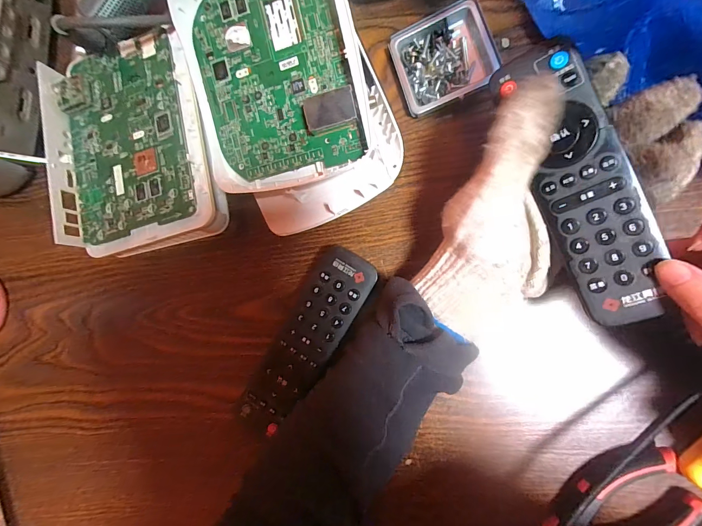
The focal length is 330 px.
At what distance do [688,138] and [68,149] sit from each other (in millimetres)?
403

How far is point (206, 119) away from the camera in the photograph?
0.265m

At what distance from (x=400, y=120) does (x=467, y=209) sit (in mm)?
123

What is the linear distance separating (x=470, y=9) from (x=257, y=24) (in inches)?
6.37

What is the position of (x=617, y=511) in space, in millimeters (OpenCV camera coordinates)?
(181, 168, 227)

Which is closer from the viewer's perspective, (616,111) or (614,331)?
(616,111)

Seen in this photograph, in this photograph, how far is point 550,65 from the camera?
0.175 meters

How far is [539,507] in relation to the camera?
23.5cm

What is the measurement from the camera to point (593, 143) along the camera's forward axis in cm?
17.4

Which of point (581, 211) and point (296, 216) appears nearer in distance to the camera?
point (581, 211)

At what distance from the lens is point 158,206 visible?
0.829 ft

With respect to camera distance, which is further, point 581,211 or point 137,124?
point 137,124

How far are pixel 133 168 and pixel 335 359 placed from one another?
0.212 metres

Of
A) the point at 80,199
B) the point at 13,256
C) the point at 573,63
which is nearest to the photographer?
the point at 573,63

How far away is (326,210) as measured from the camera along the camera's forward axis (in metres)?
0.270

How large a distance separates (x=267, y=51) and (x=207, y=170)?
4.00 inches

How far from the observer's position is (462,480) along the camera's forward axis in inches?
9.80

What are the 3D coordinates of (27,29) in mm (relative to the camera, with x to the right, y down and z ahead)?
(-267, -192, 276)

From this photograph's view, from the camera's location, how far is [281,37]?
0.844 ft

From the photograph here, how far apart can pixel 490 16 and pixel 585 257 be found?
0.207m

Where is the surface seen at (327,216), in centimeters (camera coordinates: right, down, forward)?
(-1.9, -3.8, 27.2)

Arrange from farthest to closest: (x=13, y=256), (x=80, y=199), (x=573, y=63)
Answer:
(x=13, y=256), (x=80, y=199), (x=573, y=63)

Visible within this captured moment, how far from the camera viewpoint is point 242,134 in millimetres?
265
